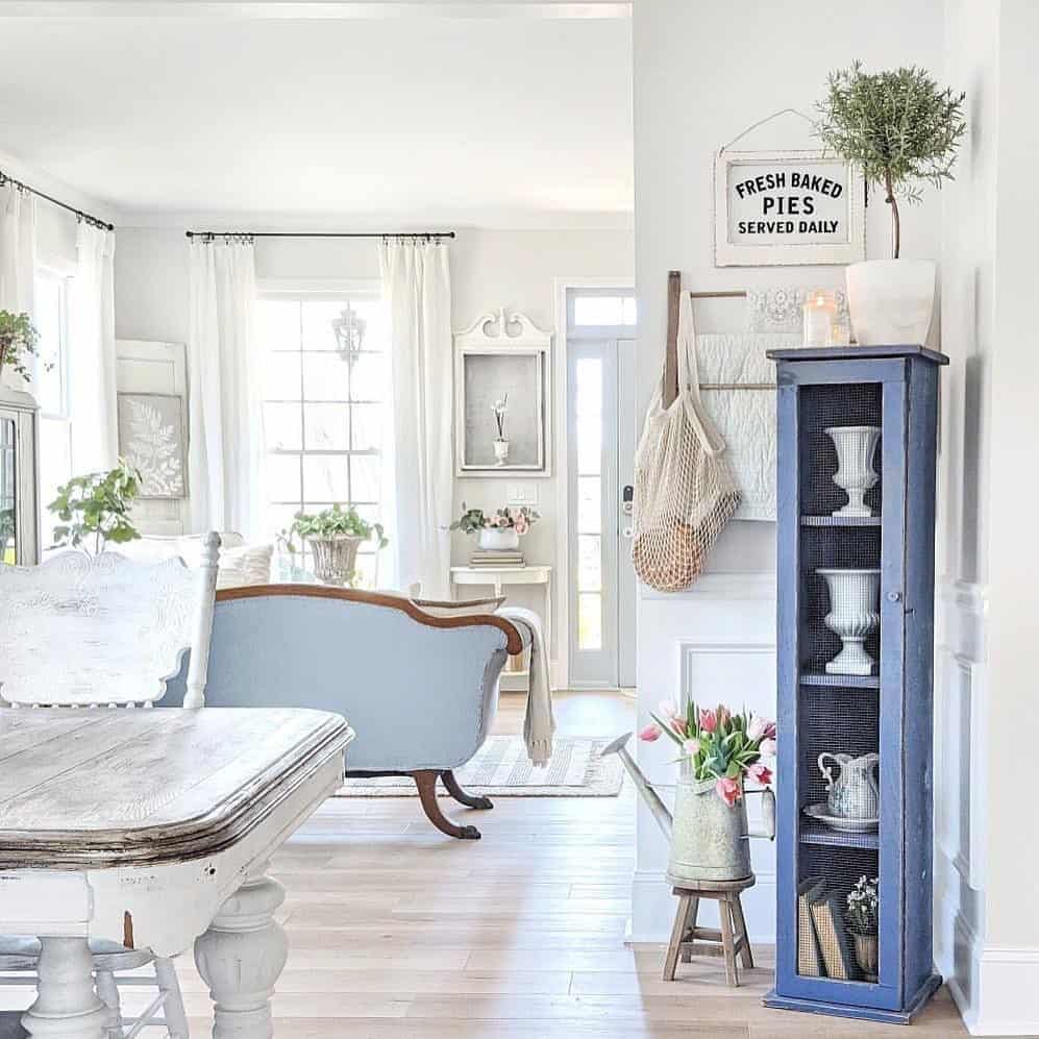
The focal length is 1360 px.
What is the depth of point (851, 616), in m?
3.188
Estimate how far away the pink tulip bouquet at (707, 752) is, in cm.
335.5
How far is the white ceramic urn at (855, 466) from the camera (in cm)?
316.8
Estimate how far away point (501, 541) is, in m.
8.109
